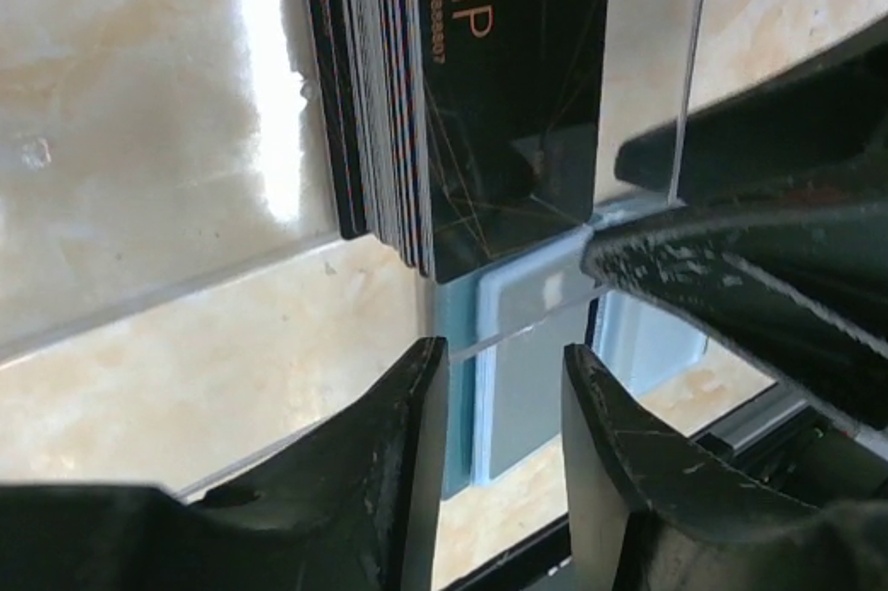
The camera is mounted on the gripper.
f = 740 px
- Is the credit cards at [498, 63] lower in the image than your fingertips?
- No.
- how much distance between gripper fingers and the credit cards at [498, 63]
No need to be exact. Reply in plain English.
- Something like 66 millimetres.
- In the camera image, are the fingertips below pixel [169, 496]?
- No.
